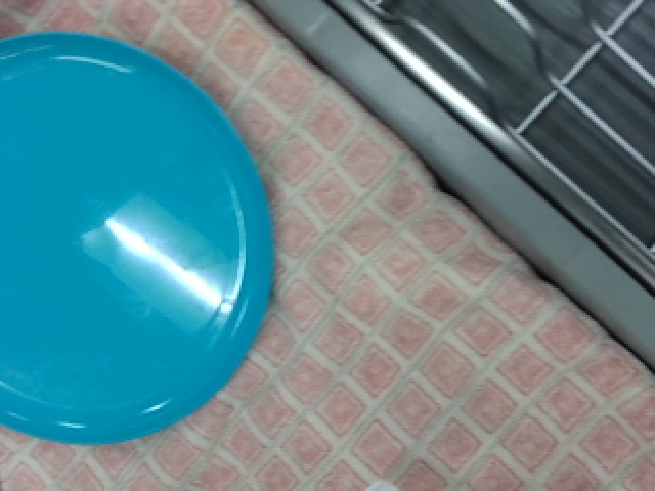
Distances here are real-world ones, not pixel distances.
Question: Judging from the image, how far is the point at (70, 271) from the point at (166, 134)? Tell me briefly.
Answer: Somewhere around 7.4 cm.

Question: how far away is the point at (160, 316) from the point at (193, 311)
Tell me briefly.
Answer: Somewhere around 1.5 cm.

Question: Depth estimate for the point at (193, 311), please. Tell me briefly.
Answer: The point at (193, 311) sits about 27.1 cm away.

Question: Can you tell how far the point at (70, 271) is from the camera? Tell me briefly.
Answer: That's 27.5 cm.

